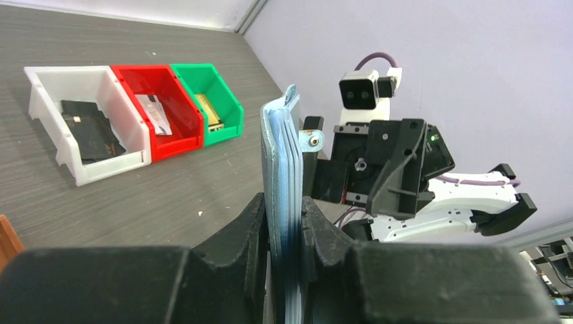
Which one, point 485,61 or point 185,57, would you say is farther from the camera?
point 185,57

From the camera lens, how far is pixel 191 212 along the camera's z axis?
55.0 cm

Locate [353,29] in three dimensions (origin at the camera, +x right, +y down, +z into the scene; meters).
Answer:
(0.192, -0.383, 0.827)

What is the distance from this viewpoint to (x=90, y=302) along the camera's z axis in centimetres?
3.0

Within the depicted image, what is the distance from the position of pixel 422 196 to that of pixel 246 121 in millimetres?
511

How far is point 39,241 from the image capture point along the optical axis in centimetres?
38.6

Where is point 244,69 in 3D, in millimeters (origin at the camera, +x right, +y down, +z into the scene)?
(-133, -300, 922)

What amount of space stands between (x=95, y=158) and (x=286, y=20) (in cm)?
71.5

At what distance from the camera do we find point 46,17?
1.862ft

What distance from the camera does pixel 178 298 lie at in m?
0.038

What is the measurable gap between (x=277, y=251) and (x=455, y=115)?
2.562 feet

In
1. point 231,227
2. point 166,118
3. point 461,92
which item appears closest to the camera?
point 231,227

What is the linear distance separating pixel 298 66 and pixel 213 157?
473mm

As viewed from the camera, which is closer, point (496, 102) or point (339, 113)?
point (496, 102)

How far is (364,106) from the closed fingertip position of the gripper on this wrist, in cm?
23.8

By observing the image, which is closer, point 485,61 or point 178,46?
point 485,61

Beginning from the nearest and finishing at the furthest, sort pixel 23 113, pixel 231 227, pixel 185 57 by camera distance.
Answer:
pixel 231 227, pixel 23 113, pixel 185 57

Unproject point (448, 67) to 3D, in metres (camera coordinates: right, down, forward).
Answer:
(0.405, -0.240, 0.723)

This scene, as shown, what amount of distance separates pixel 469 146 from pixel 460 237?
25.9 centimetres

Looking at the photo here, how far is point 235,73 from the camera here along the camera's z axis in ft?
2.877

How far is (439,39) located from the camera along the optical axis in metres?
0.718

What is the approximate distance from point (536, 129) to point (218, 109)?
742 mm

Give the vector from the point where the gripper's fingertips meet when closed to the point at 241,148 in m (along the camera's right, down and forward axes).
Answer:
(-0.108, -0.055, 0.575)

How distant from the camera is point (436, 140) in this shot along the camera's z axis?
1.171 ft

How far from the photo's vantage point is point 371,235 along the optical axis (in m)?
0.605

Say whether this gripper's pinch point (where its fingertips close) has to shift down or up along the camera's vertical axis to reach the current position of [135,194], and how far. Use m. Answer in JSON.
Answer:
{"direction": "down", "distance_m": 0.034}

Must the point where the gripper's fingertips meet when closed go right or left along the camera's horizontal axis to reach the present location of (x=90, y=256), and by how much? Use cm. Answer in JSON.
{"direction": "left", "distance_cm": 2.0}
